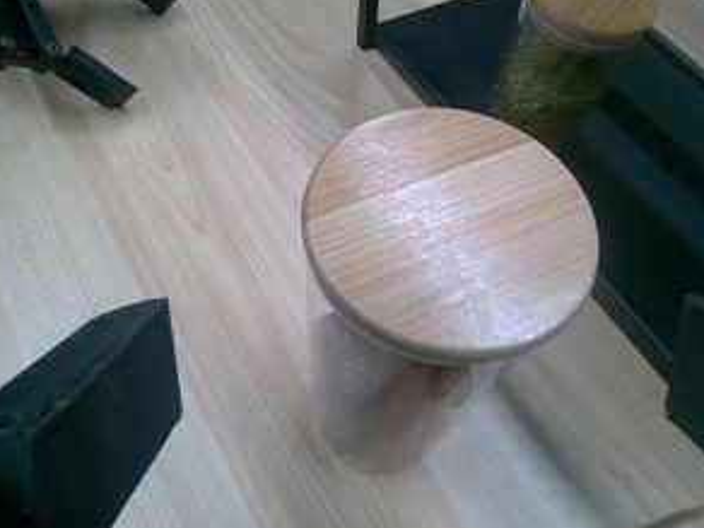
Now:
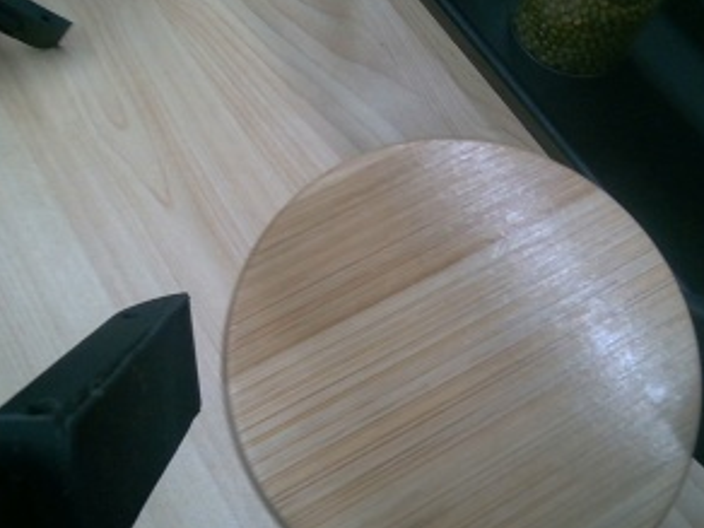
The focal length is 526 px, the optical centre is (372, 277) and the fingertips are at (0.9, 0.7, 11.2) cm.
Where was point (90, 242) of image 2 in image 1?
[132, 254]
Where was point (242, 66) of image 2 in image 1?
[269, 130]
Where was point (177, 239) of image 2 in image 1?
[207, 256]
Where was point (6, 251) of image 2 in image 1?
[59, 259]
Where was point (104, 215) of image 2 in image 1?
[146, 235]
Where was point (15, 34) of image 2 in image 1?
[93, 95]
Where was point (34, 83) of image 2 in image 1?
[99, 133]
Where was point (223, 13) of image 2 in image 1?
[256, 92]
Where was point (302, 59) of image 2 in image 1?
[318, 127]
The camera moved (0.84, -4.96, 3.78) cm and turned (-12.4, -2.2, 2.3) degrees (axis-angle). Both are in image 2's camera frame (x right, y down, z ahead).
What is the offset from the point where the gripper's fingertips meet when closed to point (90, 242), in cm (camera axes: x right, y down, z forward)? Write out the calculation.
In image 1: (132, 254)
Lens distortion: small
Corrected for the turn = (132, 254) rotated by (12.4, 2.2, -2.3) degrees = (146, 148)
Parallax in y = 148 - 242 = -94 px
Pixels from centre = 148 - 277 = -129 px
Depth = (focal length * move down - pixels from centre * move ahead) / parallax = (526 * (-4.96) - (-129) * 3.78) / (-94) = (-2608.96 - (-487.62)) / (-94) = -2121.34 / (-94) = 22.6 cm
Right of the camera = (x - centre x) * depth / focal length = (90 - 372) * 22.6 / 526 = -12.1 cm
Down from the camera = (y - centre y) * depth / focal length = (242 - 277) * 22.6 / 526 = -1.5 cm
From the fingertips = (right, down, depth) - fingertips = (-12.1, -1.5, 22.6) - (0.9, 0.7, 11.2) = (-13.0, -2.2, 11.4) cm
If I closed now, would that point be between the fingertips? no
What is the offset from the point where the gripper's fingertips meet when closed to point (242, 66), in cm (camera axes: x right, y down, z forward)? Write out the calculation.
In image 1: (269, 130)
Lens distortion: small
Corrected for the turn = (269, 130) rotated by (12.4, 2.2, -2.3) degrees = (273, 3)
Parallax in y = 3 - 66 = -63 px
Pixels from centre = 3 - 277 = -274 px
Depth = (focal length * move down - pixels from centre * move ahead) / parallax = (526 * (-4.96) - (-274) * 3.78) / (-63) = (-2608.96 - (-1035.72)) / (-63) = -1573.24 / (-63) = 25.0 cm
Right of the camera = (x - centre x) * depth / focal length = (242 - 372) * 25.0 / 526 = -6.2 cm
Down from the camera = (y - centre y) * depth / focal length = (66 - 277) * 25.0 / 526 = -10.0 cm
From the fingertips = (right, down, depth) - fingertips = (-6.2, -10.0, 25.0) - (0.9, 0.7, 11.2) = (-7.1, -10.7, 13.8) cm
If I closed now, would that point be between the fingertips? no
